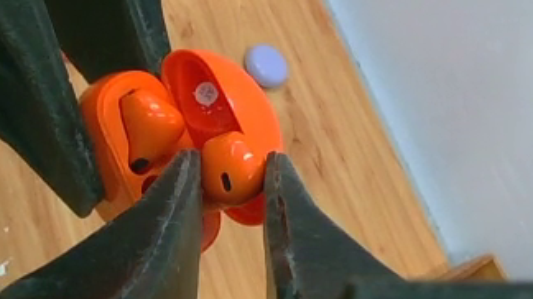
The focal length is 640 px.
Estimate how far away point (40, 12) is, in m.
0.143
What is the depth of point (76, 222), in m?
0.476
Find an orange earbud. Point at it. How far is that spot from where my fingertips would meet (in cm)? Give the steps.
Where the fingertips would meet: pixel (233, 168), depth ~ 14.9 cm
Orange earbud: pixel (231, 166), depth ~ 14.0 cm
Forward = object depth - fingertip depth = 14.0 - 14.9 = -0.9 cm
Right of the fingertips ~ 0.0 cm
Down from the fingertips ~ -0.2 cm
Distance = sqrt(forward**2 + right**2 + down**2) = sqrt((-0.9)**2 + 0.0**2 + (-0.2)**2) = 0.9 cm
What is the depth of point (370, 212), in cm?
68.3
